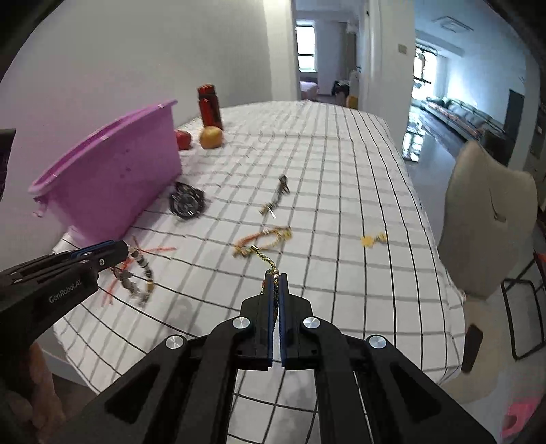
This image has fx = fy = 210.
Seen from the camera, the spot at pixel (x=410, y=206) lies at a depth of 33.5cm.
Seen from the camera, the spot at pixel (x=235, y=215) lies at a depth of 34.5cm.
Seen from the camera, the spot at pixel (x=136, y=271) lies at a depth of 27.4cm.
Seen from the camera, the spot at pixel (x=262, y=88) lies at a depth of 161.7cm.
Seen from the camera, the spot at pixel (x=223, y=316) lies at a depth of 22.4cm.
